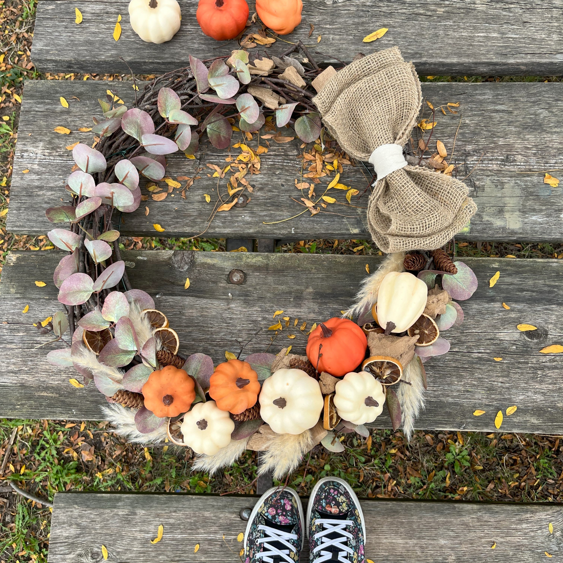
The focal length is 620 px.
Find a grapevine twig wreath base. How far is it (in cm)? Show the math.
Location: (259, 380)
Endpoints: (114, 96), (364, 434)
Apparent size = sqrt((364 - 114)^2 + (434 - 96)^2) = 420 px
Actual size ≈ 57.0 cm
Depth = focal length * actual size / apparent size = 620 * 57.0 / 420 = 84.1 cm
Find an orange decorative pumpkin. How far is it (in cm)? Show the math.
Location: (336, 347)
Endpoints: (307, 357), (365, 337)
Apparent size = sqrt((365 - 307)^2 + (357 - 337)^2) = 61 px
Actual size ≈ 8.0 cm
Depth = focal length * actual size / apparent size = 620 * 8.0 / 61 = 81.3 cm
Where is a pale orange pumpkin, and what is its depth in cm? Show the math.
Location: (234, 386)
Endpoints: (231, 359), (238, 414)
Apparent size = sqrt((238 - 231)^2 + (414 - 359)^2) = 55 px
Actual size ≈ 7.0 cm
Depth = focal length * actual size / apparent size = 620 * 7.0 / 55 = 78.9 cm
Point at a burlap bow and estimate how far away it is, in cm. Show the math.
Location: (391, 121)
Endpoints: (353, 62), (433, 248)
Apparent size = sqrt((433 - 353)^2 + (248 - 62)^2) = 202 px
Actual size ≈ 27.5 cm
Depth = focal length * actual size / apparent size = 620 * 27.5 / 202 = 84.4 cm
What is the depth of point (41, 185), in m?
0.947
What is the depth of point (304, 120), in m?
0.897
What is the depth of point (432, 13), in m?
0.946
